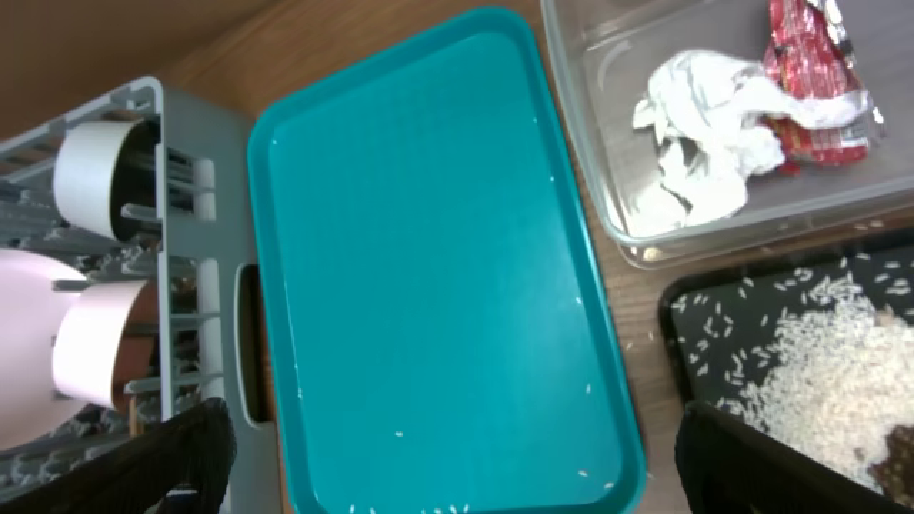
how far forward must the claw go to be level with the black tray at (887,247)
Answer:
About 185 mm.
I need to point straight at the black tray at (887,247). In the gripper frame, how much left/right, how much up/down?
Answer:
Right by 262 mm, then down by 40 mm.
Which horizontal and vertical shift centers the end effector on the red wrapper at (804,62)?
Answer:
Right by 213 mm, then up by 62 mm.
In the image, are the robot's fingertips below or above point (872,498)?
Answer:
Above.
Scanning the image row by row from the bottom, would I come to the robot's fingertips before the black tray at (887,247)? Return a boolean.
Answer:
True.
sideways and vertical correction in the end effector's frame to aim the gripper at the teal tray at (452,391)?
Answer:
Left by 2 mm, then down by 185 mm.
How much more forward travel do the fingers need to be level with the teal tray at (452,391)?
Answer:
About 224 mm.
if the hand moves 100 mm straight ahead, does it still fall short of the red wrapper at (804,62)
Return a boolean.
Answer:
True
